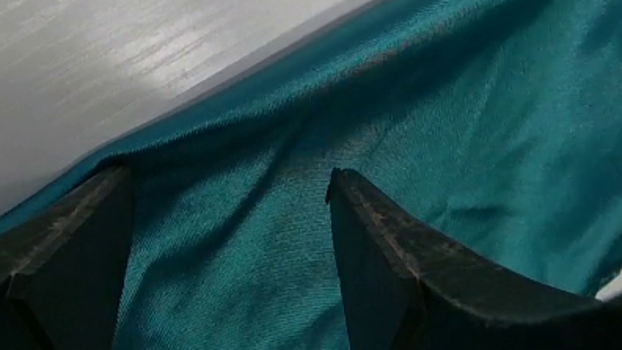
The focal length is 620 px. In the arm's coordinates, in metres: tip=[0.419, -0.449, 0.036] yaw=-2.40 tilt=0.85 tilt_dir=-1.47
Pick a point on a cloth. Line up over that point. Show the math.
Cloth: at (537, 94)
Spot straight below the gripper: (200, 161)
Gap right in the image: about 0.145 m
Gap up in the image: about 0.001 m
Image right, in the arm's axes = (cos(yaw), sin(yaw)) = (cos(-2.40), sin(-2.40)) = (-0.737, -0.675)
Image up, in the arm's axes = (-sin(yaw), cos(yaw)) = (0.675, -0.737)
Move = gap right * image right + gap up * image up = 0.145 * (-0.737, -0.675) + 0.001 * (0.675, -0.737) = (-0.106, -0.099) m
Goal = tip + move = (0.419, -0.449) + (-0.106, -0.099) = (0.313, -0.548) m
Distance to move = sqrt((-0.106)^2 + (-0.099)^2) = 0.145 m
Lined up already (within 0.02 m)? 0.145 >= 0.02, so no
